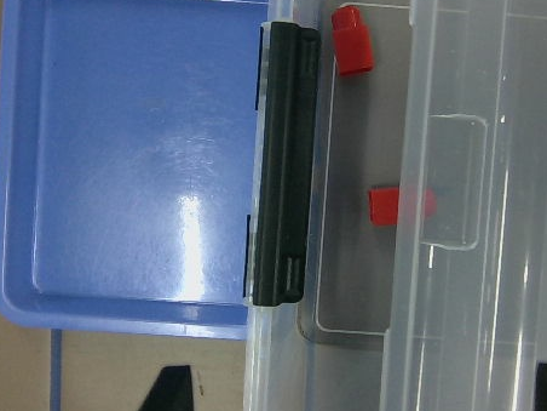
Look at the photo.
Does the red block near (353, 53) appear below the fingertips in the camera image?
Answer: no
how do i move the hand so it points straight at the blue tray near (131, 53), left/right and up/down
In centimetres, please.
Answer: 19.2 centimeters left and 12.5 centimeters up
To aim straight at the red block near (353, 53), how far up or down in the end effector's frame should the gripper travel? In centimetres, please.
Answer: 12.2 centimeters up
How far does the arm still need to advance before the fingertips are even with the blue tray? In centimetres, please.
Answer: around 37.5 centimeters
